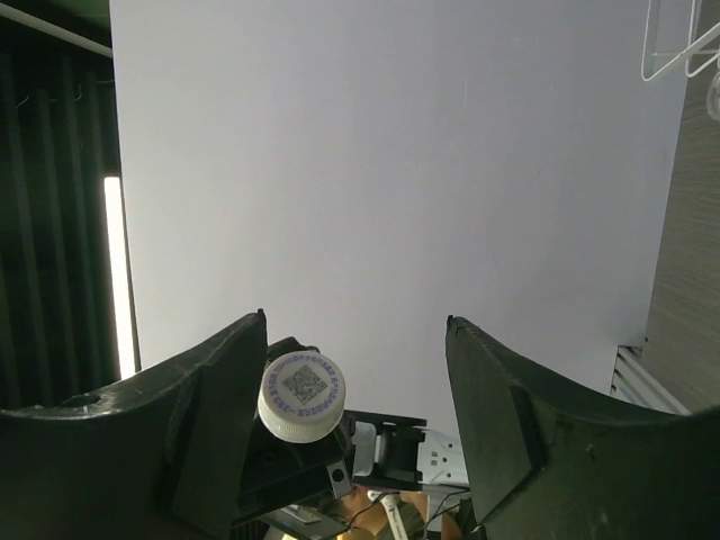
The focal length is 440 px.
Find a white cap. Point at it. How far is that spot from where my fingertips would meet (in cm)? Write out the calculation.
Where the fingertips would meet: at (353, 322), depth ≈ 14.9 cm
White cap: at (300, 399), depth ≈ 14.9 cm
Forward = object depth - fingertip depth = 14.9 - 14.9 = 0.0 cm
Right of the fingertips ≈ -1.8 cm
Down from the fingertips ≈ 2.6 cm
Straight-line distance = sqrt(forward^2 + right^2 + down^2) = sqrt(0.0^2 + (-1.8)^2 + 2.6^2) = 3.2 cm
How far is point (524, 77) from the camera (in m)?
0.691
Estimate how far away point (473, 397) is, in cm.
11.0
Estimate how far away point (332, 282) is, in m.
0.818
